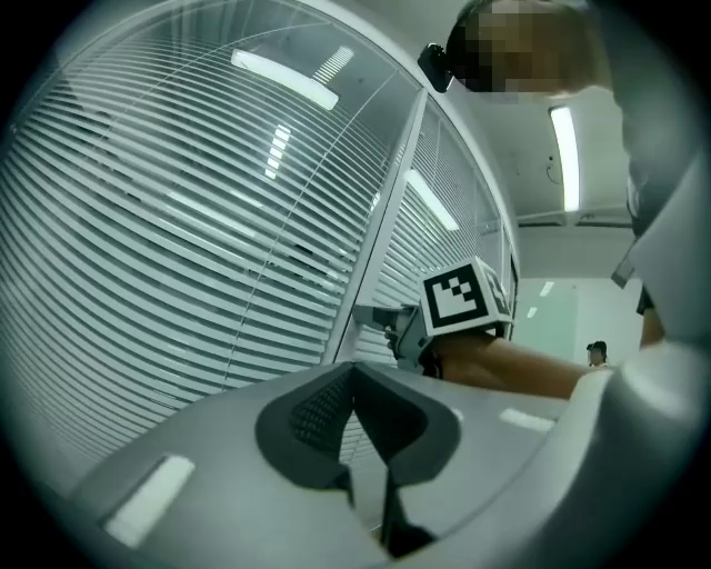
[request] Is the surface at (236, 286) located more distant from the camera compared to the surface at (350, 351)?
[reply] No
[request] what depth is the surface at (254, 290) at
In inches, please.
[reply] Approximately 9.0 inches
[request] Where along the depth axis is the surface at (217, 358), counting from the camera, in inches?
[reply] Approximately 7.5 inches
